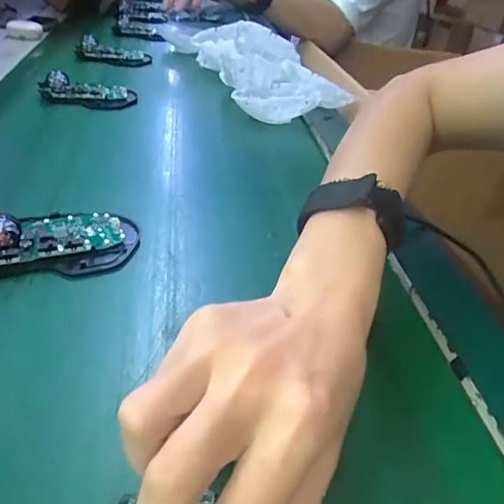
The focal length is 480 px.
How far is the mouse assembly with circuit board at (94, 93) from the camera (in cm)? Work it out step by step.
Edge pixels: (38, 82), (131, 105)
Actual size ≈ 11.9 cm
Apparent size = √((131 − 38)² + (105 − 82)²) = 96 px
Distance = focal length × actual size ÷ apparent size = 480 × 11.9 ÷ 96 = 59.5 cm
